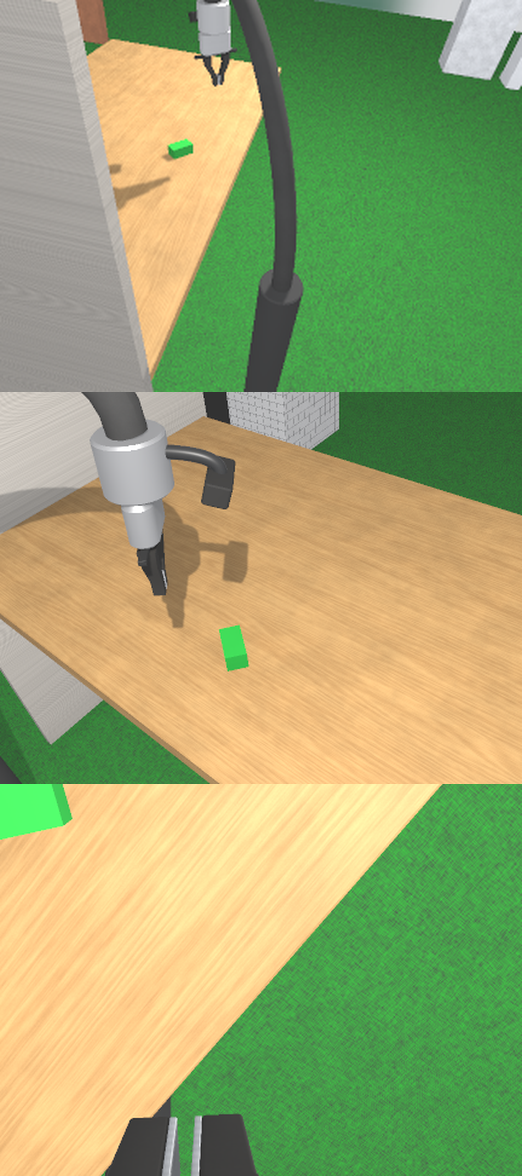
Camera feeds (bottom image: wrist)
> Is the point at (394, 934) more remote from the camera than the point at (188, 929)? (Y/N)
Y
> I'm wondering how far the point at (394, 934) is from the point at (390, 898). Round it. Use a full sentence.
The Euclidean distance from the point at (390, 898) to the point at (394, 934) measures 6 cm.
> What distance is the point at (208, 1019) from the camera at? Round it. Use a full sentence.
The image puts the point at (208, 1019) at a depth of 38 cm.
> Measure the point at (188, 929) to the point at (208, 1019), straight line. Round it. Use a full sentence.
The Euclidean distance from the point at (188, 929) to the point at (208, 1019) measures 6 cm.
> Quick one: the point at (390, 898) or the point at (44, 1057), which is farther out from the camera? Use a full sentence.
Checking the point at (44, 1057) against the point at (390, 898), the farther from the camera turns out to be the point at (390, 898).
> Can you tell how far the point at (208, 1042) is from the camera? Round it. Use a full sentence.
The point at (208, 1042) lies at roughly 39 cm from the camera.
